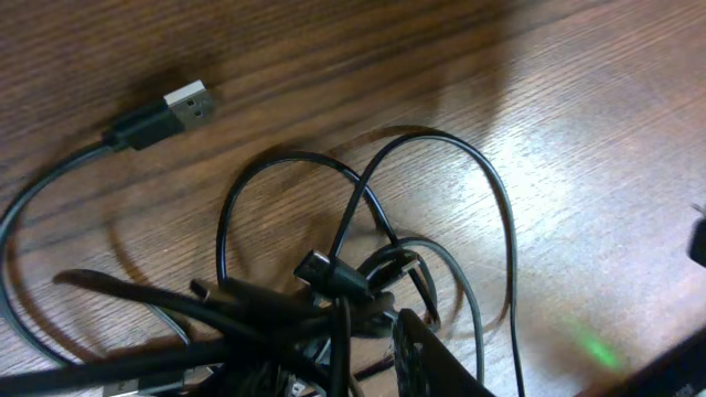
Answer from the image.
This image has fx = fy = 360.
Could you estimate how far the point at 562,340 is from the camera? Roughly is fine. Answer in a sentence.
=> The depth is 10 in.
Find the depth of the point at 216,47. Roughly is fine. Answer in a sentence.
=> It's 5 in away.
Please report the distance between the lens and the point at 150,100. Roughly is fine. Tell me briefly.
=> Roughly 5 in from the viewpoint.
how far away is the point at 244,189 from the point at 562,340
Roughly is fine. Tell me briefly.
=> About 9 in apart.
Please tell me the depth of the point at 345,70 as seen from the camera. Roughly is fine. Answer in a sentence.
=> It's 5 in away.
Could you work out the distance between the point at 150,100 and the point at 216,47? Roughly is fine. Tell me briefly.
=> Best guess: 1 in.
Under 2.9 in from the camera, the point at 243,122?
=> Nope.
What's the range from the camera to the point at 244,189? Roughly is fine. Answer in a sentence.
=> The camera is 5 in from the point at 244,189.
